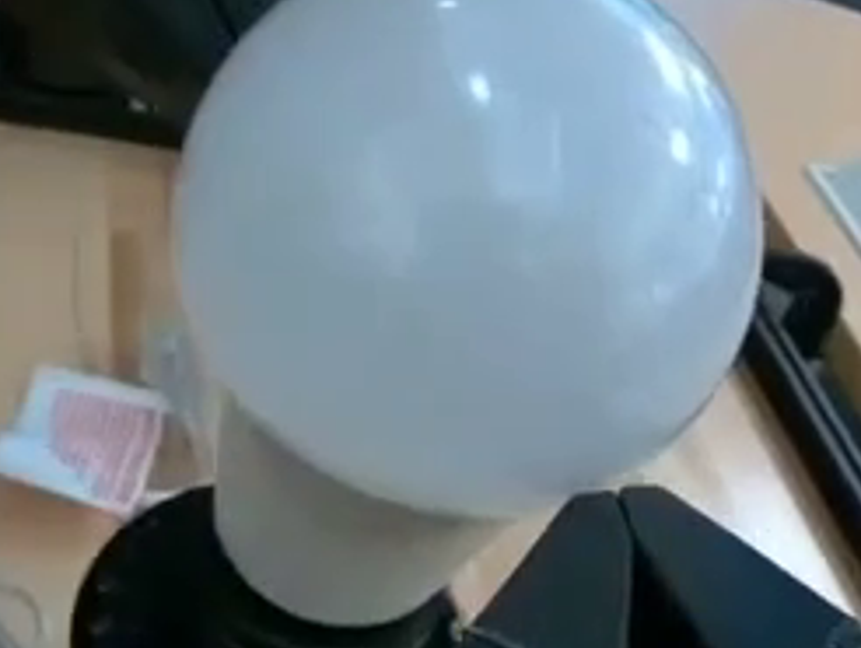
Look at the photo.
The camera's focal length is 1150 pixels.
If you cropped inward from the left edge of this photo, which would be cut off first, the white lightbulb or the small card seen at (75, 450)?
the small card
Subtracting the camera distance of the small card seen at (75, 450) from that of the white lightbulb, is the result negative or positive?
negative
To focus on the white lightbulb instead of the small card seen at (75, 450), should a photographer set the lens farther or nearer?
nearer
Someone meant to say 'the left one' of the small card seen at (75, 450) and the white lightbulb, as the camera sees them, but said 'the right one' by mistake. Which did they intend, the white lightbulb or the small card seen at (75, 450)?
the small card
